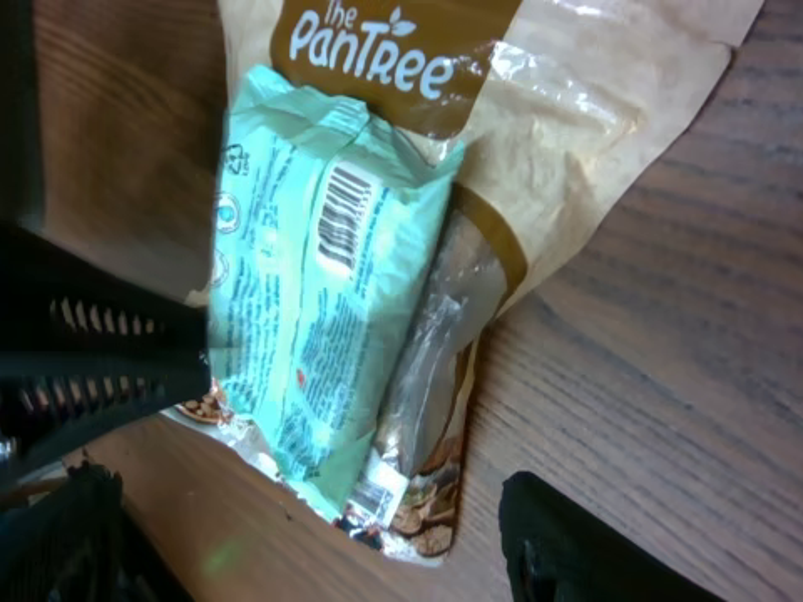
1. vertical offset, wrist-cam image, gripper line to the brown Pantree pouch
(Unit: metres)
Up: 0.065 meters.
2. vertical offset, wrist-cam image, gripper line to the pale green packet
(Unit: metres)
Up: 0.038 meters.
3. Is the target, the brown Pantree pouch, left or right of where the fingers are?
Right.
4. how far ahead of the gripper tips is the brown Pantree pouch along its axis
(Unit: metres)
0.069 meters.
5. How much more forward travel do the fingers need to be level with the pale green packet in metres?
0.065 meters.
